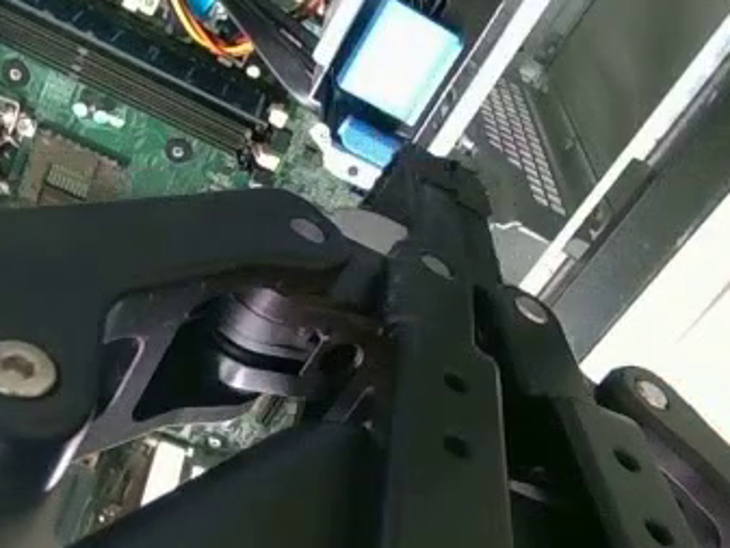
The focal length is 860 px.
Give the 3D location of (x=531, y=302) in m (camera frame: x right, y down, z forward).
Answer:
(0.025, 0.004, 0.127)

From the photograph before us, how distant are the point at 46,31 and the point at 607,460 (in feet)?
1.050

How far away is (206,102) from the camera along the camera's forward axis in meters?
0.357

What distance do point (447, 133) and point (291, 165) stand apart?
0.168 metres

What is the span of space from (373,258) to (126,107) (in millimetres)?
282

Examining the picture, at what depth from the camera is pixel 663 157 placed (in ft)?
0.692

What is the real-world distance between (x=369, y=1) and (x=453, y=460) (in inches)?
6.29

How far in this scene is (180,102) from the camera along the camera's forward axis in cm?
36.1

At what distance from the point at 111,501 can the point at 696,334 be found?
1.025ft

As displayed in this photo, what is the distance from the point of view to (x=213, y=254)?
97mm

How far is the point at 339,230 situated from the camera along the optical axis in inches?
4.58

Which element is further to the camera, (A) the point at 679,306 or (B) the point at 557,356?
(A) the point at 679,306

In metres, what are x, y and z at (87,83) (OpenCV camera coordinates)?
(-0.116, -0.080, 0.358)

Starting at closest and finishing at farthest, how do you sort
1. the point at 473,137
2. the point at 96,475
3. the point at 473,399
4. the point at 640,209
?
the point at 473,399 → the point at 640,209 → the point at 473,137 → the point at 96,475

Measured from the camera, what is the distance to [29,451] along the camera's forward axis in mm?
66

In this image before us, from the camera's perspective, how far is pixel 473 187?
15.8 cm

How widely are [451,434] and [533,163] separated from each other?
0.702ft

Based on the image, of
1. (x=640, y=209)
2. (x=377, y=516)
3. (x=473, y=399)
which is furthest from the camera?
(x=640, y=209)

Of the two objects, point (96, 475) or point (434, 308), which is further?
point (96, 475)

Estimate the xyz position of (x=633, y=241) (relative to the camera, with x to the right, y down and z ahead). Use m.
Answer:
(0.069, -0.008, 0.221)

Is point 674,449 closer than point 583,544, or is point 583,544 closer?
point 583,544

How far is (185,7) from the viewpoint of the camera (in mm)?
303

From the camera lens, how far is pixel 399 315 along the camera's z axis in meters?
0.102
